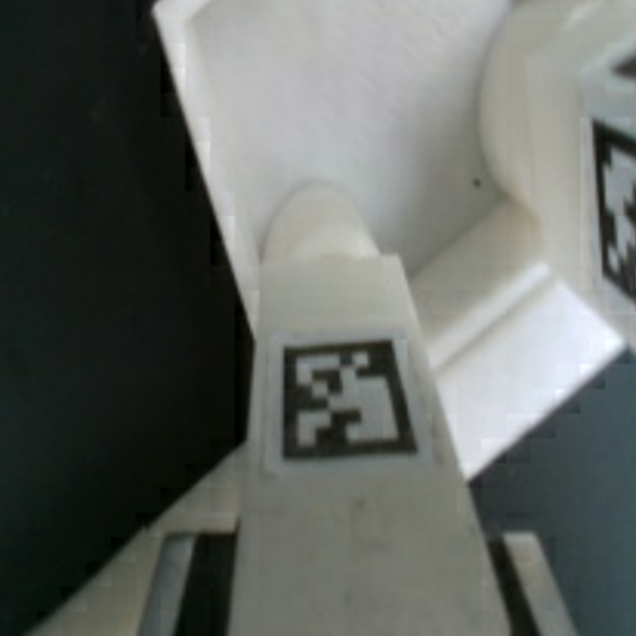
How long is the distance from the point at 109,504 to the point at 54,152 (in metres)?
0.060

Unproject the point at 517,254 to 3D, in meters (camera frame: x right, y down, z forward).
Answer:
(0.052, -0.009, 0.128)

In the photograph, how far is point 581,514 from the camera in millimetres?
181

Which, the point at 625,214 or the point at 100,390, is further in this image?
the point at 100,390

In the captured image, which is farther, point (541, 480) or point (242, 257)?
point (541, 480)

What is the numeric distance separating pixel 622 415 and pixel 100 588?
0.575 feet

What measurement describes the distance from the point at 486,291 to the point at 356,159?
0.040 meters

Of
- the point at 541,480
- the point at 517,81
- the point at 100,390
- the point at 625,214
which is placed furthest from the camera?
the point at 541,480

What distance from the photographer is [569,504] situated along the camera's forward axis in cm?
17.8

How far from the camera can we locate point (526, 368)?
129mm

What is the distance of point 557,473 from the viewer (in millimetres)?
174

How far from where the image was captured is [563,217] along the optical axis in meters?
0.111

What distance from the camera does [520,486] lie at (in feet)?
0.567

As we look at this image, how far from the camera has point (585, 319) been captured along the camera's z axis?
0.420 ft

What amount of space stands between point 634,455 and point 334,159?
12.9cm

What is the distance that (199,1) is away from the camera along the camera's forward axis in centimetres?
9.9

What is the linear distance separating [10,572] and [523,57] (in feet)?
0.538

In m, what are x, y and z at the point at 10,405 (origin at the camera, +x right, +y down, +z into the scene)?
(-0.086, 0.014, 0.136)

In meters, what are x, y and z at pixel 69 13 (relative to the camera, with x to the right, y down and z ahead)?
(-0.061, -0.042, 0.119)

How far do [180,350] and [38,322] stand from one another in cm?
3.7

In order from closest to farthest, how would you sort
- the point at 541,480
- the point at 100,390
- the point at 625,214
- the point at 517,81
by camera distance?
1. the point at 625,214
2. the point at 517,81
3. the point at 100,390
4. the point at 541,480

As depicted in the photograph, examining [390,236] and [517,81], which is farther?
[390,236]

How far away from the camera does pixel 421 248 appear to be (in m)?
0.146
